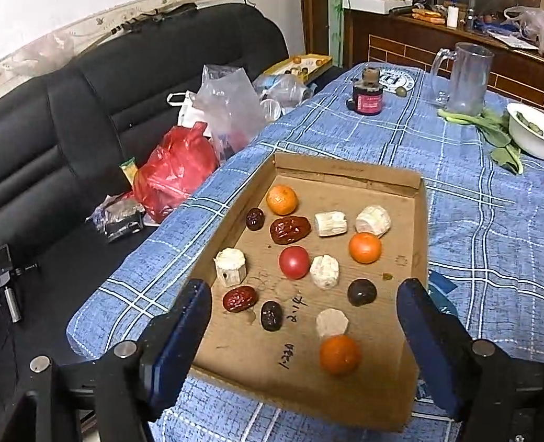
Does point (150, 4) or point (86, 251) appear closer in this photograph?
point (86, 251)

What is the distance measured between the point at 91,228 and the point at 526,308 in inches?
42.03

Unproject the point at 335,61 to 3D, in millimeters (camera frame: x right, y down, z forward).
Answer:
(321, -839, 1529)

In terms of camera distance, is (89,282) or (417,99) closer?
(417,99)

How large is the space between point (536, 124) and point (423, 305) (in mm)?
618

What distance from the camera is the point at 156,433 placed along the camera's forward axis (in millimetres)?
224

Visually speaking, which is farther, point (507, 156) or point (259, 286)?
point (507, 156)

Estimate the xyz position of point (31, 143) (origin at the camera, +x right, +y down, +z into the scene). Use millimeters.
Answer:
(-780, -226, 795)

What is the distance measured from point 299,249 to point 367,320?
0.094 m

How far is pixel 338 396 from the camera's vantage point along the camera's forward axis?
229 millimetres

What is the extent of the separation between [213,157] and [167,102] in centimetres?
37.6

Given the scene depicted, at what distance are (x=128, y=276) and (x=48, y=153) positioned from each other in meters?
0.816

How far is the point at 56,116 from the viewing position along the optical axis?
32.72 inches

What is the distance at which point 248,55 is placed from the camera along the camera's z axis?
1.228m

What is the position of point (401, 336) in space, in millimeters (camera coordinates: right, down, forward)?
(114, 107, 262)

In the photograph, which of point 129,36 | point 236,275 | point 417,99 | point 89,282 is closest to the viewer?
point 236,275

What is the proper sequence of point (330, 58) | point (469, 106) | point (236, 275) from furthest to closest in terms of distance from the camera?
point (330, 58) > point (469, 106) > point (236, 275)

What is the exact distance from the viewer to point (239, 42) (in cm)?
119.1

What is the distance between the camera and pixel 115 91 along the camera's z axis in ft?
3.085

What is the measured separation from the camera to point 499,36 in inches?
30.09

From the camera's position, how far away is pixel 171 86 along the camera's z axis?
1.060 metres

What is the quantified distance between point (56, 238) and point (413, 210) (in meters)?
1.037

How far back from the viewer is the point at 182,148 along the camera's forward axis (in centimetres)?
78.9
